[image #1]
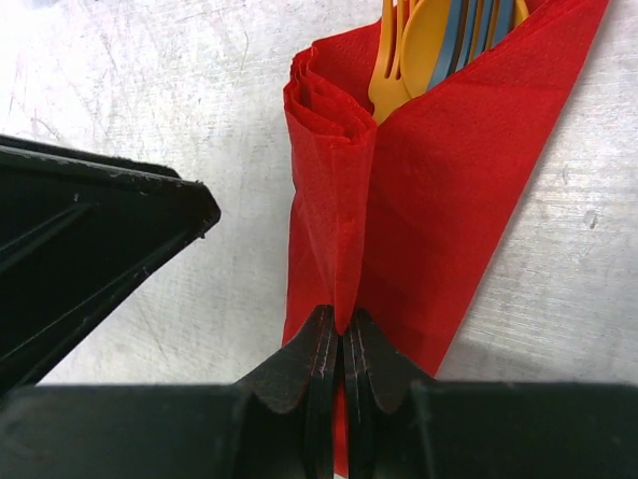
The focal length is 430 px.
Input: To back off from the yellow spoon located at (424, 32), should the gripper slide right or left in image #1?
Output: left
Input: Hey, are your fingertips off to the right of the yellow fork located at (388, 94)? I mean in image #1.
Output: no
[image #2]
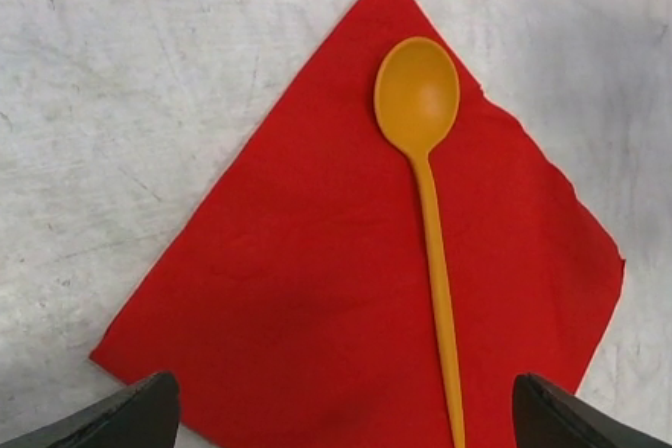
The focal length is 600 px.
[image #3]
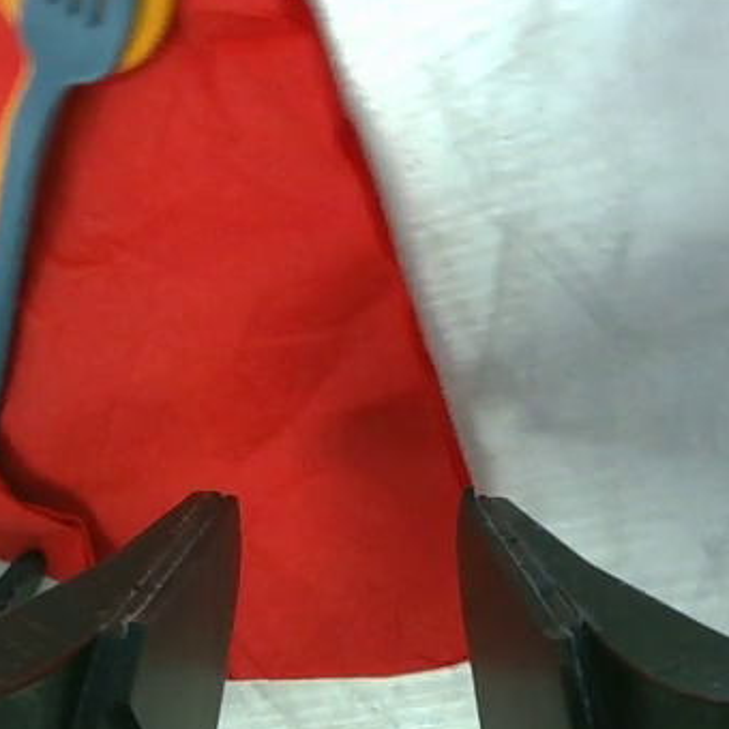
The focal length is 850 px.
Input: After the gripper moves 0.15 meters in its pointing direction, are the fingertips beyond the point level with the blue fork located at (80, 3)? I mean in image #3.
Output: yes
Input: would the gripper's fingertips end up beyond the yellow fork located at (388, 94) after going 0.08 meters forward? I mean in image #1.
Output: yes
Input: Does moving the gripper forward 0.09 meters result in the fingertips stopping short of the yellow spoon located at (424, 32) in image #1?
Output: no
